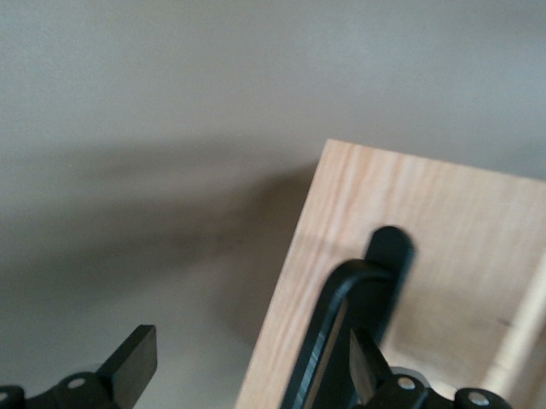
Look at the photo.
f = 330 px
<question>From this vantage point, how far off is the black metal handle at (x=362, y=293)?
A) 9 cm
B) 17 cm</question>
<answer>B</answer>
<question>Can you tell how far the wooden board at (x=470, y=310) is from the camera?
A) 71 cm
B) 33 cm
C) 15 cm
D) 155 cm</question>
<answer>C</answer>
